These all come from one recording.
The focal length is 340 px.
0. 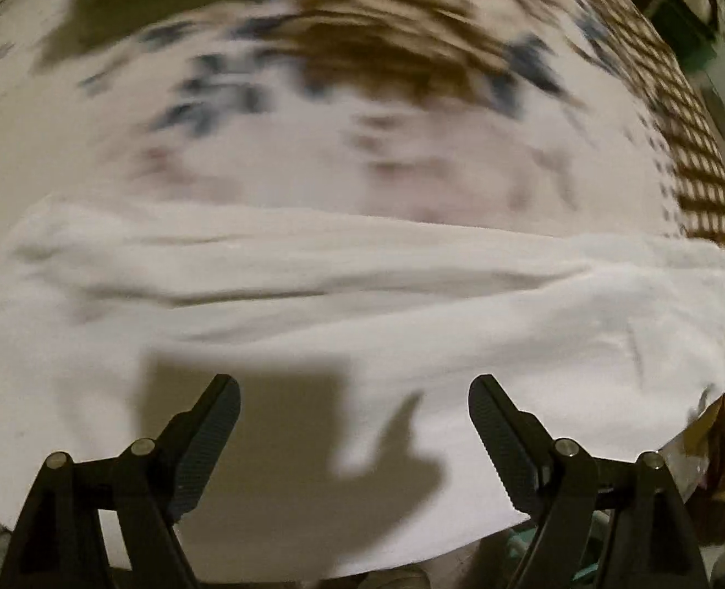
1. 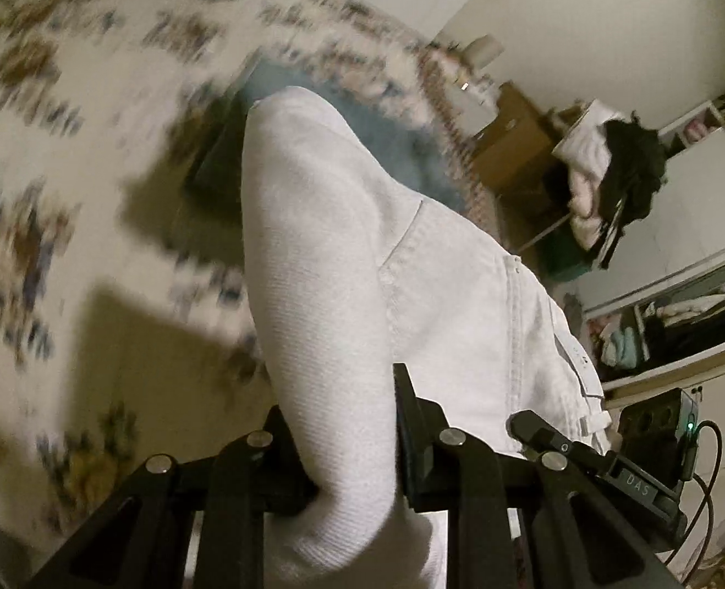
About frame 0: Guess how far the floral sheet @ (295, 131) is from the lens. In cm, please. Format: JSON {"answer_cm": 13.4}
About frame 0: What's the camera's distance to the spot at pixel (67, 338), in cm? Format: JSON {"answer_cm": 12.9}
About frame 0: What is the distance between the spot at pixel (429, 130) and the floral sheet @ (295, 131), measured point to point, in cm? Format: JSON {"answer_cm": 6.0}
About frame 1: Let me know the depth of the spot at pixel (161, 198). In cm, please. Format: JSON {"answer_cm": 38.3}
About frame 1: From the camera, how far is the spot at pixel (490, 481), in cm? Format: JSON {"answer_cm": 6.2}
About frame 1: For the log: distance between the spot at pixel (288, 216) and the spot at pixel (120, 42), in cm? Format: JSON {"answer_cm": 69.3}
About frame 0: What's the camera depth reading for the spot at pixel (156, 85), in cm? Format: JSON {"answer_cm": 13.3}
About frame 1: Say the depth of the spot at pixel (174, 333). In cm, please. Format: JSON {"answer_cm": 35.1}
